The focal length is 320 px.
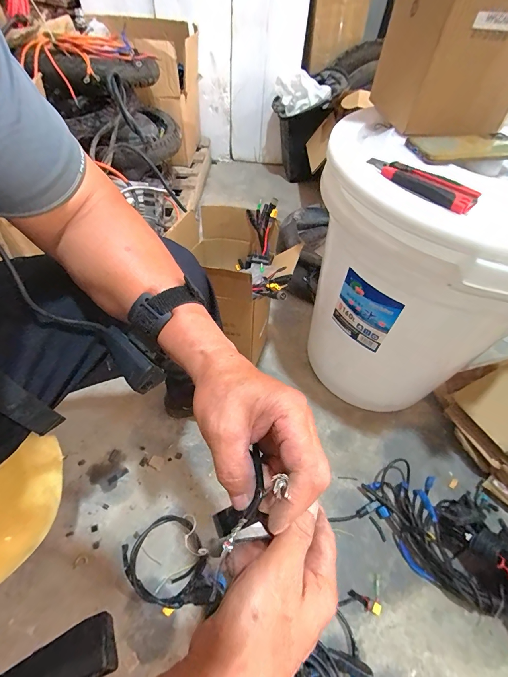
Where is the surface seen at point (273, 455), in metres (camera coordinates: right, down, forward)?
(0.015, 0.088, 0.240)

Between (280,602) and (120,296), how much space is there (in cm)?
25.7

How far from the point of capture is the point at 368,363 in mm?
686

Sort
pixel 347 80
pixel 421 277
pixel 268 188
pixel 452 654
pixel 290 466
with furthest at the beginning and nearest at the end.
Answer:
pixel 268 188 > pixel 347 80 > pixel 452 654 > pixel 421 277 > pixel 290 466

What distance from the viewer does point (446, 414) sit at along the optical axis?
0.771m

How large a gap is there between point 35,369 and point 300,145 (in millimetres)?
1351

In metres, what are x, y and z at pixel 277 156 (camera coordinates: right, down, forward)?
(0.110, -0.840, 1.469)

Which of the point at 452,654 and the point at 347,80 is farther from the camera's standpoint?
the point at 347,80

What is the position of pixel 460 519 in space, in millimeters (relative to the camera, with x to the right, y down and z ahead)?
(383, 336, 590)

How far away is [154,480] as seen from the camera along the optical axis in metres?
0.674

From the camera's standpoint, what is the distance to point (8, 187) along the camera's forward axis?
0.241 meters

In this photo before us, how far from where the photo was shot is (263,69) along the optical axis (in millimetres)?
1233

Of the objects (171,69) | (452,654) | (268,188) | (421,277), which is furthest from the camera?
(268,188)

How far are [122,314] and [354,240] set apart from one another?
1.137ft

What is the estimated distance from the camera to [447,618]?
0.558 meters

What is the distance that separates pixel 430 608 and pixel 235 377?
0.651 metres

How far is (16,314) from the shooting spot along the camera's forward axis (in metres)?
0.340

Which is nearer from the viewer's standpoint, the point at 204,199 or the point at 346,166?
the point at 346,166

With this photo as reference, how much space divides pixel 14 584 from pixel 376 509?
681 millimetres

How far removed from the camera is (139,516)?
633 mm

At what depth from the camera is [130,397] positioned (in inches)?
30.47

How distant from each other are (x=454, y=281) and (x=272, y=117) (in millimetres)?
1294

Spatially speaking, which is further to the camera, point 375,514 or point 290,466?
point 375,514
